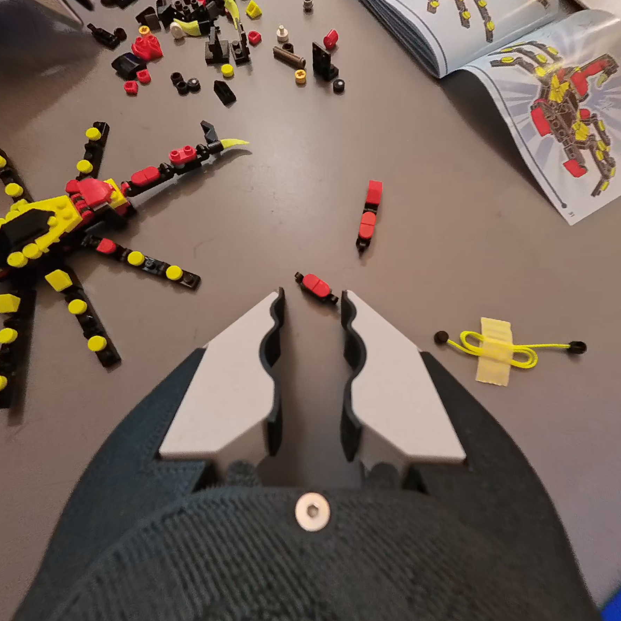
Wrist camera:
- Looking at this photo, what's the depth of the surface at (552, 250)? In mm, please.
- It's 159 mm away.
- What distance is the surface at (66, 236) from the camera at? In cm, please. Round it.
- 16 cm, roughly.
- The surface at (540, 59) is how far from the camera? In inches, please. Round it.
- About 7 in from the camera.
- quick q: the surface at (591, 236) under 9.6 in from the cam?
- yes
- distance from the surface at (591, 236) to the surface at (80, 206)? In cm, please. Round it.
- That's roughly 29 cm.
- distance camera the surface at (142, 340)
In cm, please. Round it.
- I'd estimate 15 cm.
